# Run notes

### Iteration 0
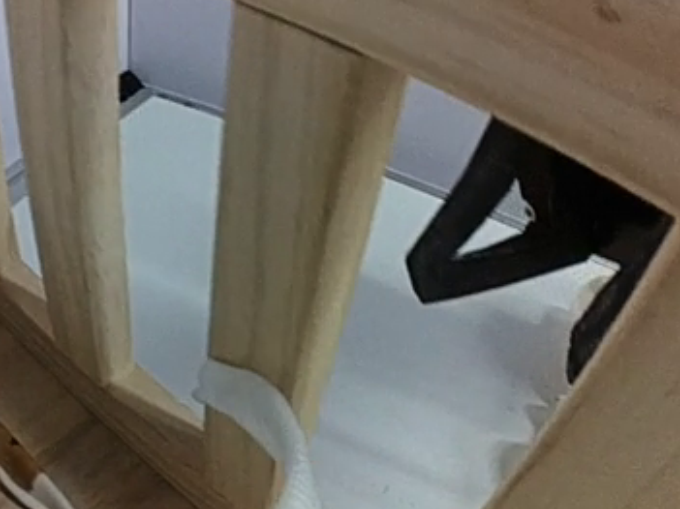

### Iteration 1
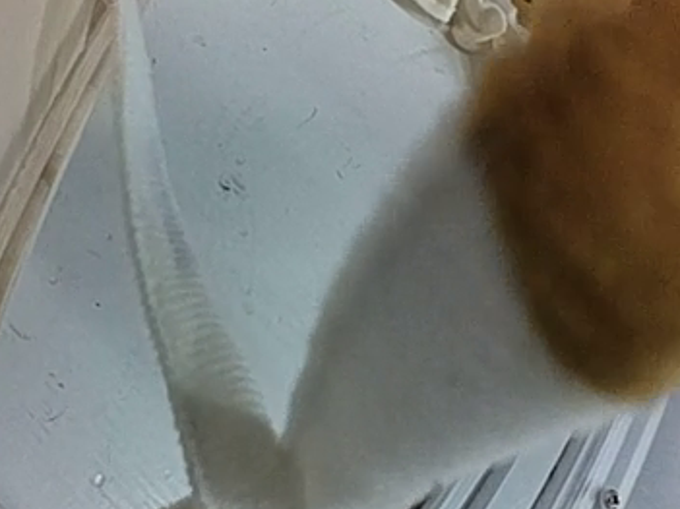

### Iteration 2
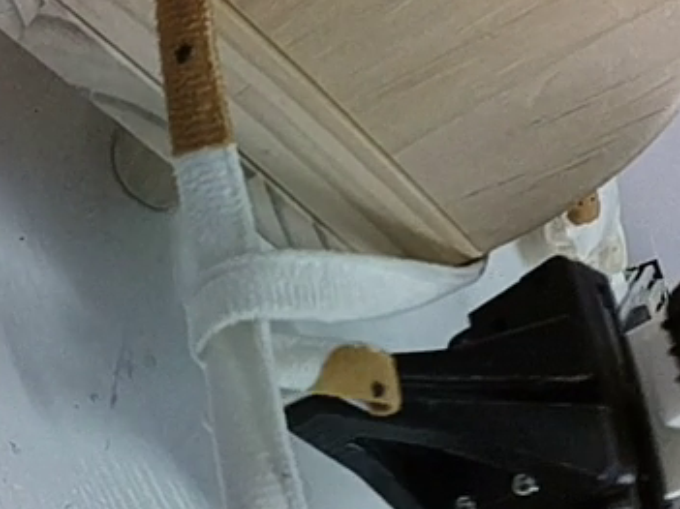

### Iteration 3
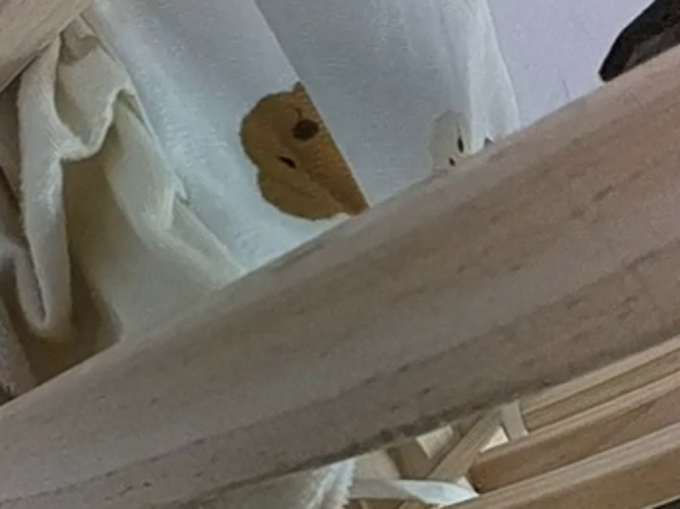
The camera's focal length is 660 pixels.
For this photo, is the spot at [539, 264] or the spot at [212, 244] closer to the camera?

the spot at [539, 264]

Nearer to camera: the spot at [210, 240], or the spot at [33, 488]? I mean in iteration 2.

the spot at [210, 240]

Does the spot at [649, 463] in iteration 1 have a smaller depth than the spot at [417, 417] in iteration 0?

yes

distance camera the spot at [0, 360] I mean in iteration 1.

19.9cm

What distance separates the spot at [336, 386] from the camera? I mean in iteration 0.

38.0cm

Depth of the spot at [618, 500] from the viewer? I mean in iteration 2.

15.7cm

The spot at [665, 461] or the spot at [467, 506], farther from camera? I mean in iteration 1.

the spot at [665, 461]

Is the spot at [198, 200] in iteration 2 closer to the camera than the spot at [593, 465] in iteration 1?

yes

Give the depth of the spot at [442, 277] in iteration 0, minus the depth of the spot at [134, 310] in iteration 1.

-4.0cm

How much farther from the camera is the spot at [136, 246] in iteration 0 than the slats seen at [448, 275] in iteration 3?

36.8cm

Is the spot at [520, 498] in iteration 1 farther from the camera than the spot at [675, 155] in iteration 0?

yes

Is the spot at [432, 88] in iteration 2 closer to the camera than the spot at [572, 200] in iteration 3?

no

